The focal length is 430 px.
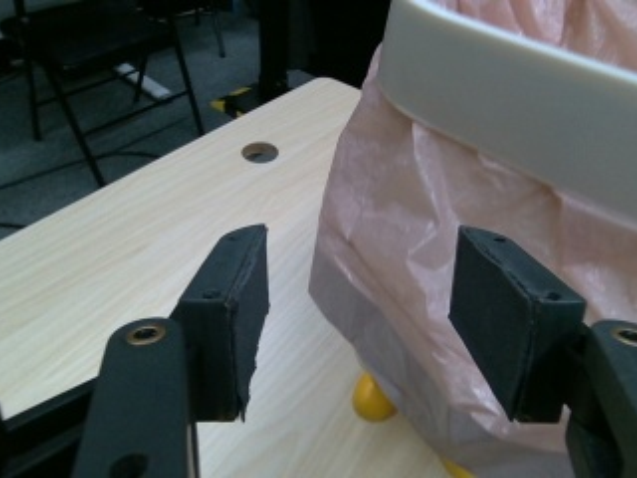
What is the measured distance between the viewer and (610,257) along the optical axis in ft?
0.427

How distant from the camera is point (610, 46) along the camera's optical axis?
22.1 cm

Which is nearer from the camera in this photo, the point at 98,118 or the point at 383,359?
the point at 383,359

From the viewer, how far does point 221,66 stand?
2153 mm

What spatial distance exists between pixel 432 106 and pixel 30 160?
5.854 feet

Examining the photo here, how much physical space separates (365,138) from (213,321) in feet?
0.430

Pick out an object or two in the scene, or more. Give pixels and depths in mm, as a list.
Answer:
- bag (403, 228): 152 mm

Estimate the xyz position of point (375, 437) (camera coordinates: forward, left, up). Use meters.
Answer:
(0.336, -0.045, -0.155)

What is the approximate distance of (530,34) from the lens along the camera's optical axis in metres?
0.220

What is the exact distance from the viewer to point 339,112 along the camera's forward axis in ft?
2.233

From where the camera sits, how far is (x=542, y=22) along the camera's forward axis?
22.1cm

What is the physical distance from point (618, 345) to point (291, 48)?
1800 mm

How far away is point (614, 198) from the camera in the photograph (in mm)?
118

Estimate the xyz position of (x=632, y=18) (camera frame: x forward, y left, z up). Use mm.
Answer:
(213, -158, 111)

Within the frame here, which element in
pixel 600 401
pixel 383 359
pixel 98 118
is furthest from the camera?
pixel 98 118

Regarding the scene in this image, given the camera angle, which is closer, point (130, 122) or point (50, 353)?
point (50, 353)

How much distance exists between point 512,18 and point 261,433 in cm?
31.7

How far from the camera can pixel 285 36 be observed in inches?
64.20
